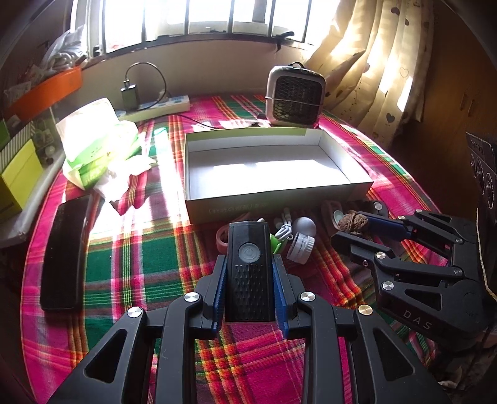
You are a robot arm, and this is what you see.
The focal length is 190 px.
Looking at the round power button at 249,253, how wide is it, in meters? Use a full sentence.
A grasp on the round power button at 249,253 requires a jaw opening of about 0.012 m.
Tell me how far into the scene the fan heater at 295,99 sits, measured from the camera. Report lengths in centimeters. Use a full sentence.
The fan heater at 295,99 is at a depth of 32.2 cm.
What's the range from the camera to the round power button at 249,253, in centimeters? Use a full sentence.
Seen from the camera, the round power button at 249,253 lies at a depth of 11.1 cm.
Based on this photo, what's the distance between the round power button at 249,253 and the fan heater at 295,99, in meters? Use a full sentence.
The straight-line distance between the round power button at 249,253 and the fan heater at 295,99 is 0.335 m.
